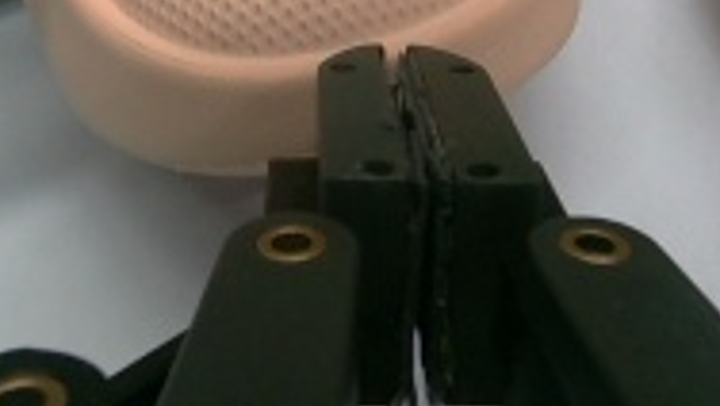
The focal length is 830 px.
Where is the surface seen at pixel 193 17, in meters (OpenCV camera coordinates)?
(-0.023, -0.026, 0.114)

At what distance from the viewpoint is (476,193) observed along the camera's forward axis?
7.9 centimetres

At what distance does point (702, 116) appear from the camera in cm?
15.5

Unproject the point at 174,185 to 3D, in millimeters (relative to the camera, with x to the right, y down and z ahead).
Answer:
(-33, -3, 146)

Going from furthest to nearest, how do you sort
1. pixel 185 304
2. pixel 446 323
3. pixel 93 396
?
1. pixel 185 304
2. pixel 446 323
3. pixel 93 396

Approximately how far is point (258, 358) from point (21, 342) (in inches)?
3.36

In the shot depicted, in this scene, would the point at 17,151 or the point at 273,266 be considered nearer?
the point at 273,266

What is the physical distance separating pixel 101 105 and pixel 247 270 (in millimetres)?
52

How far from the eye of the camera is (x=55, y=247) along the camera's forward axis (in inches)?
5.53

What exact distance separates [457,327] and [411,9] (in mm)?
53

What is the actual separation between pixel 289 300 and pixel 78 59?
2.35 inches

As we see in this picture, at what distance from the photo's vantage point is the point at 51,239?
141 millimetres

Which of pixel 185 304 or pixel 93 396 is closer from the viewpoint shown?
pixel 93 396

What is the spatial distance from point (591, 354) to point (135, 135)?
71mm

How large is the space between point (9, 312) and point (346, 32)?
0.234 feet

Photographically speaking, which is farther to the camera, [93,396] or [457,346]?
[457,346]

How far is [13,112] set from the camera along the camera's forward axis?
0.152 meters

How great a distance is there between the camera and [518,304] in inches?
3.08

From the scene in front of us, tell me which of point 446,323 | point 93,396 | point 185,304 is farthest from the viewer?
point 185,304

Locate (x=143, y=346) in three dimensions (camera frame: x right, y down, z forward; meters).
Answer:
(-0.034, 0.023, 0.133)

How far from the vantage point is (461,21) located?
11.6cm

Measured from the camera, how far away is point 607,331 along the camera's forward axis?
66 mm

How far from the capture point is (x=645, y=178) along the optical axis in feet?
0.489
